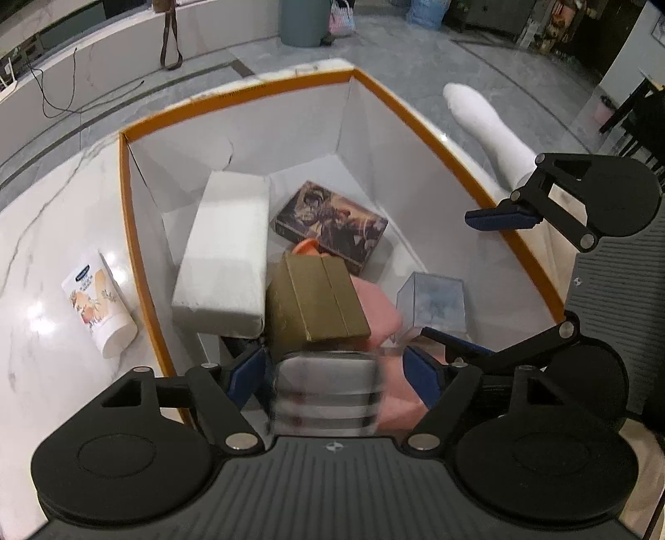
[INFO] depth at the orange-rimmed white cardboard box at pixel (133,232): 14.8 cm
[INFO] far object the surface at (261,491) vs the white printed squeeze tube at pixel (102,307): the white printed squeeze tube at pixel (102,307)
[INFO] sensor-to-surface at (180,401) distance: 8.5 cm
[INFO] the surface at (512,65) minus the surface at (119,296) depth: 144.1 cm
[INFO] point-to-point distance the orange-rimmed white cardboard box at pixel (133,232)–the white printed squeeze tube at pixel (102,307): 10.9 cm
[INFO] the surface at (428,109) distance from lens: 110.0 cm
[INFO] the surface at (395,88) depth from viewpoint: 114.1 cm
